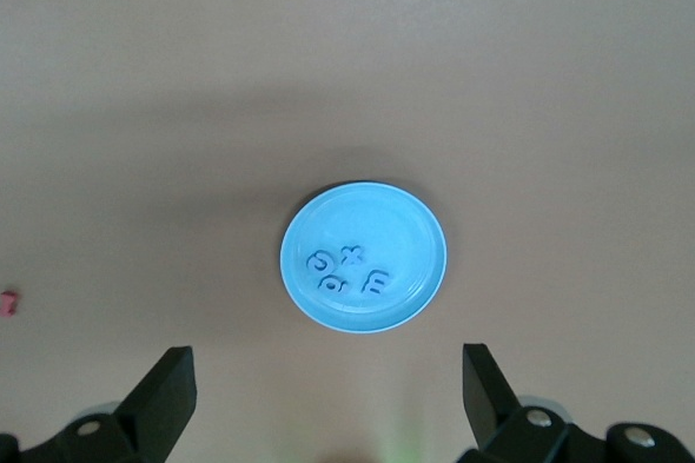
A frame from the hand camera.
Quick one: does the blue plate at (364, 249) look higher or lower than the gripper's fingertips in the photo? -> Higher
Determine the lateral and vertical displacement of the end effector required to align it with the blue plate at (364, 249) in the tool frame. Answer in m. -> Right: 0.022 m, down: 0.061 m
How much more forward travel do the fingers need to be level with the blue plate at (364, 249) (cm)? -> 38.7 cm
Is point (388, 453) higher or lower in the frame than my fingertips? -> Lower
